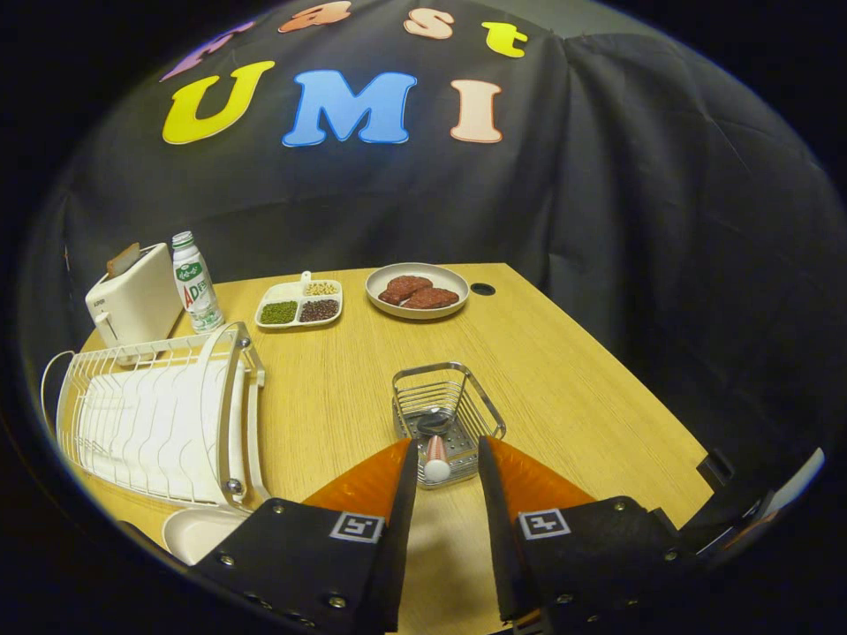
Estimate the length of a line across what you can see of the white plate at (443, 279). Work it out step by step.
Physical span: about 18.7 cm
Edge pixels: (366, 291), (468, 291)
Span in the image = 468 - 366 = 102 px
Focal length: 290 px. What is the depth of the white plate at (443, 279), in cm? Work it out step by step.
Depth = focal length * physical span / span in the image = 290 * 18.7 / 102 = 53.2 cm
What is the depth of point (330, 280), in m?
0.55
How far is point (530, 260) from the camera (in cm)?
95.0
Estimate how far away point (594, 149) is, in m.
0.67
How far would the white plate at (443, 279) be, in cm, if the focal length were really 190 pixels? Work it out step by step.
Depth = focal length * physical span / span in the image = 190 * 18.7 / 102 = 34.8 cm
